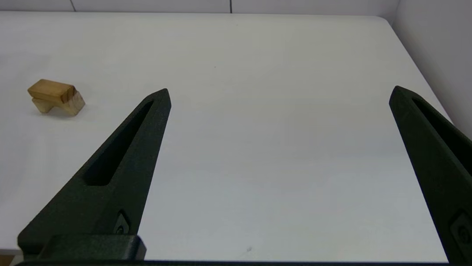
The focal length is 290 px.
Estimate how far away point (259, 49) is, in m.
0.583
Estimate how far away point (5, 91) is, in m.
0.481
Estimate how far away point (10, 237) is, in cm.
29.6
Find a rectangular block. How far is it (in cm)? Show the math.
Location: (51, 91)
Endpoints: (31, 87), (73, 96)
Apparent size = √((73 − 31)² + (96 − 87)²) = 43 px
Actual size ≈ 6.2 cm
Depth = focal length × actual size / apparent size = 290 × 6.2 / 43 = 41.8 cm
